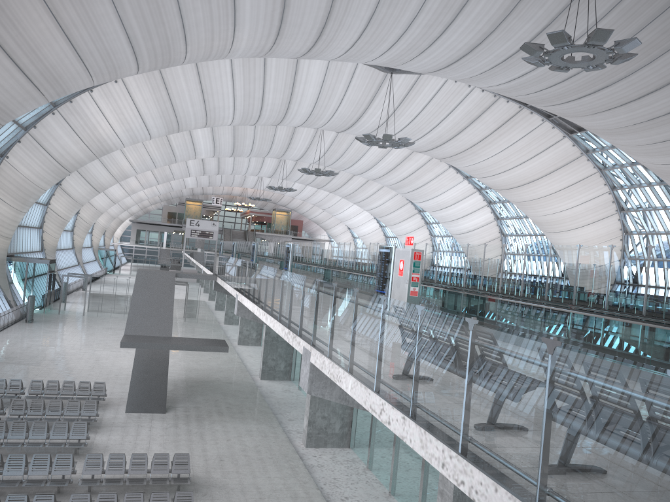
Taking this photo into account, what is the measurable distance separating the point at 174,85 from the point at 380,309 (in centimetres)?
3504

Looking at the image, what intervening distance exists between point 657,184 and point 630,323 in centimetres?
3881

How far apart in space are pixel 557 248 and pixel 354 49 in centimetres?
1849

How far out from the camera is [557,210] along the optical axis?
50.3 m

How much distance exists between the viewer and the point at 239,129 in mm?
56977

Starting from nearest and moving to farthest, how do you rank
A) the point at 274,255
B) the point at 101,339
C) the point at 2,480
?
the point at 2,480, the point at 101,339, the point at 274,255

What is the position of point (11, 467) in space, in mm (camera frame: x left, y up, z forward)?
(7800, -5213, 13989)

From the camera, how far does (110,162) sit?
5559 centimetres

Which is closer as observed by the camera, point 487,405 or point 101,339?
point 487,405

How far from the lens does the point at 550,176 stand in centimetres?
4752

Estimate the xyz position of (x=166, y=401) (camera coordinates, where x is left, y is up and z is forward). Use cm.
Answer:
(673, -602, 2318)

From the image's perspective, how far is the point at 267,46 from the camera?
89.3 ft

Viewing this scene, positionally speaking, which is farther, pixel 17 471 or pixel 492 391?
pixel 17 471

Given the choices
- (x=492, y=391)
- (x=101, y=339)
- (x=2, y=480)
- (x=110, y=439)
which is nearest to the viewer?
(x=492, y=391)

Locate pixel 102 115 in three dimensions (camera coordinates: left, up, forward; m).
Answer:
(15.10, 8.81, 37.67)

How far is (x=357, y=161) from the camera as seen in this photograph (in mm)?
63516

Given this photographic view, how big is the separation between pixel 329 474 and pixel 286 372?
12.3 meters

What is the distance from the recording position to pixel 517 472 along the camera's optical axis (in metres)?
3.78

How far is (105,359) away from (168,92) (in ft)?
59.1

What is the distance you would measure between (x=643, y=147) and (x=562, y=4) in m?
13.9

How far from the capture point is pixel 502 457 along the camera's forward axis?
395cm

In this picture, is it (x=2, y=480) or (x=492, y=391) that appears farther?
(x=2, y=480)

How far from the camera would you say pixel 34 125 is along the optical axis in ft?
117
